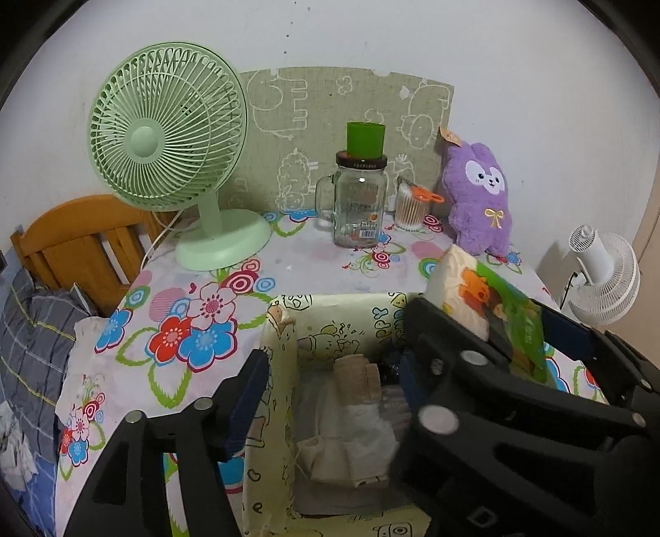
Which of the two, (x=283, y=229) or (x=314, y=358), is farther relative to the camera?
(x=283, y=229)

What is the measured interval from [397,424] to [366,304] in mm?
92

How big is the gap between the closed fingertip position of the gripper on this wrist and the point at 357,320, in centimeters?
5.2

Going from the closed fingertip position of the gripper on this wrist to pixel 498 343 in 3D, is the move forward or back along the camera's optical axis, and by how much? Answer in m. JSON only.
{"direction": "back", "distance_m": 0.045}

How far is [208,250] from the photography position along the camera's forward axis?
350mm

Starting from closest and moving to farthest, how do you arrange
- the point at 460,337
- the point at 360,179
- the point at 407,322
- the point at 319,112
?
the point at 460,337, the point at 407,322, the point at 360,179, the point at 319,112

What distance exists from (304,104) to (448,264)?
40.2 cm

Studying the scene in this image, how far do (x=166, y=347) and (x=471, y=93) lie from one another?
0.63 m

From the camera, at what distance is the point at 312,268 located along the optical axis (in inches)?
13.85

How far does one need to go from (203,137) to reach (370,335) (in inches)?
9.66

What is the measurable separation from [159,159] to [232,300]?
0.631 ft

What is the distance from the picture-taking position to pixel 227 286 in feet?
1.05

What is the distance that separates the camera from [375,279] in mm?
339

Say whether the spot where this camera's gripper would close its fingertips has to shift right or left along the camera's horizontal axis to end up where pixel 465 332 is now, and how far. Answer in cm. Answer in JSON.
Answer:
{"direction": "right", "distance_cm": 4.3}

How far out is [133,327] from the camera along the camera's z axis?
25.9 centimetres

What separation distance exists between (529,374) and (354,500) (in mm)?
151

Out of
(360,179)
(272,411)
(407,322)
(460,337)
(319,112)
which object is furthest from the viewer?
(319,112)

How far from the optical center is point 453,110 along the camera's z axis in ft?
1.14

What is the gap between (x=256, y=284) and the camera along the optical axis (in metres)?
0.33

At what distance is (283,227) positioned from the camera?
17.15 inches

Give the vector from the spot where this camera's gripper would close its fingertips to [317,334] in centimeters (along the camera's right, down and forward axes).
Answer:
(-1.1, -0.1, 5.5)

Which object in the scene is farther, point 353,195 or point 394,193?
point 394,193

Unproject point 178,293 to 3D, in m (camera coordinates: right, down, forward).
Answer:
(-0.215, 0.006, 0.309)

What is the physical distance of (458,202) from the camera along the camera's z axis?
38.3 centimetres

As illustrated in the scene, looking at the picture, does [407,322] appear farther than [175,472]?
No

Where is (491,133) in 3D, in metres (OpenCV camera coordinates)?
(0.323, -0.315, 0.368)

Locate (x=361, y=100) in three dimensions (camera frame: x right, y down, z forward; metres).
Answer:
(0.049, -0.323, 0.348)
